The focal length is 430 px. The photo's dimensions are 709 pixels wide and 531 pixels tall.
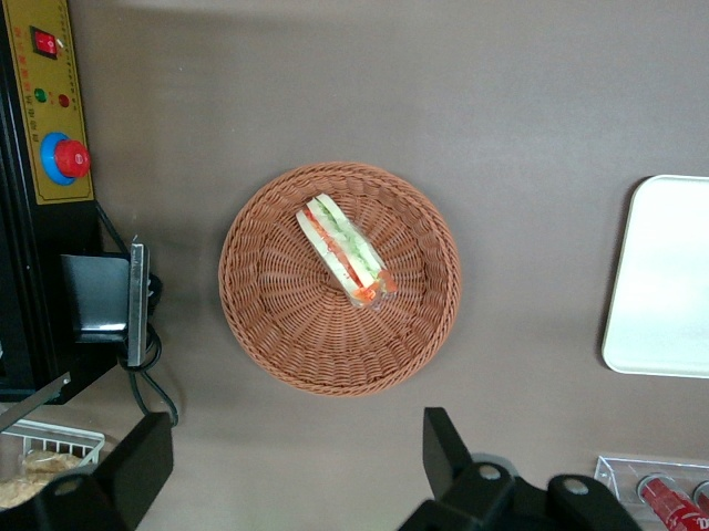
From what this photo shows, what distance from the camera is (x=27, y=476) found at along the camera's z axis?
62.0 centimetres

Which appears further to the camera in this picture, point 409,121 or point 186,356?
point 186,356

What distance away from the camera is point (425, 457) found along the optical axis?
0.463 ft

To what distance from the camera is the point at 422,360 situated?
542 mm

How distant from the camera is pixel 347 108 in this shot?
0.527m

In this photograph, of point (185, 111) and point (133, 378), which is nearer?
point (185, 111)

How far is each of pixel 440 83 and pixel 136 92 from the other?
1.230 ft

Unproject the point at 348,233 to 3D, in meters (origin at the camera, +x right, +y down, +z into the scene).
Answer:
(-0.010, -0.042, 0.479)

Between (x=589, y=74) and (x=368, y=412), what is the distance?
522 mm

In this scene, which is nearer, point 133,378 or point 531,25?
point 531,25

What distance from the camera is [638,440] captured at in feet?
2.013

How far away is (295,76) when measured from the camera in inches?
20.51

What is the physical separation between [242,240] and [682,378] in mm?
623

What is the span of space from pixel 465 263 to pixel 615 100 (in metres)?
0.264

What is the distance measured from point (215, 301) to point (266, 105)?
0.266m

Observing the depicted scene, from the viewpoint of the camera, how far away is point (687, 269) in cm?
55.6

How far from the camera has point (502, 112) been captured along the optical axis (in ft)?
1.714

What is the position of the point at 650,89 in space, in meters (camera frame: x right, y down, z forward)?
(0.350, -0.218, 0.510)

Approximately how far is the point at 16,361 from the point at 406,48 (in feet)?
1.817

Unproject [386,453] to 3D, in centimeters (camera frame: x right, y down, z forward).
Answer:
(4.2, 26.9, 63.2)

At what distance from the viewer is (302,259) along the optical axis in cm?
56.1
